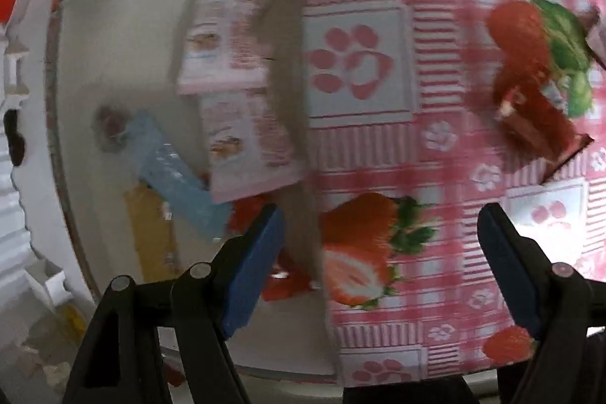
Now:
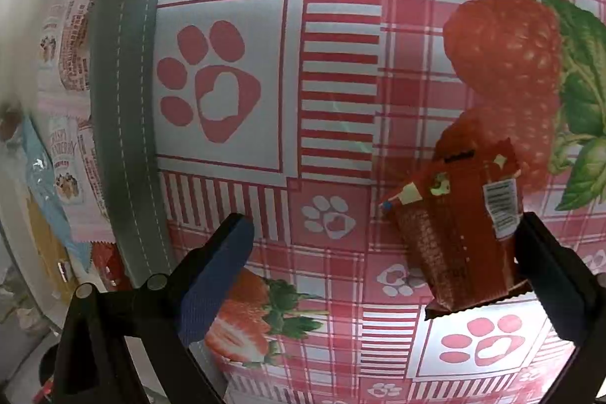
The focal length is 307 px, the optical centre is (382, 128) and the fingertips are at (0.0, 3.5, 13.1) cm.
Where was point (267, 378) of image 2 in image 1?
[382, 318]
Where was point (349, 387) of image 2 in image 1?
[453, 302]
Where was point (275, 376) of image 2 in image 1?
[391, 311]
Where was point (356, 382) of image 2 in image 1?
[460, 294]
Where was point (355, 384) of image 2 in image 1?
[459, 297]
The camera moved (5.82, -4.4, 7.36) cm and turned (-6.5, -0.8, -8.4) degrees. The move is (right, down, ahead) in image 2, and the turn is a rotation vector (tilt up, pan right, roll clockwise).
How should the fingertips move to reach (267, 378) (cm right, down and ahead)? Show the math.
Match in image 1: (382, 318)
Lens distortion: too large to triangulate
Depth by eye ≈ 13.7 cm
Right of the camera ≈ -7.4 cm
Down from the camera ≈ 16.1 cm
Offset = (right, down, depth) − fingertips = (-7.4, 16.1, 13.7) − (0.0, 3.5, 13.1) = (-7.4, 12.6, 0.6) cm
Between the fingers? no
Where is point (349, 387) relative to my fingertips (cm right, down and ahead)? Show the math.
Match in image 1: (453, 302)
Lens distortion: too large to triangulate
Depth by eye ≈ 13.7 cm
Right of the camera ≈ -2.0 cm
Down from the camera ≈ 15.9 cm
Offset = (right, down, depth) − fingertips = (-2.0, 15.9, 13.7) − (0.0, 3.5, 13.1) = (-2.0, 12.4, 0.6) cm
Between the fingers? no
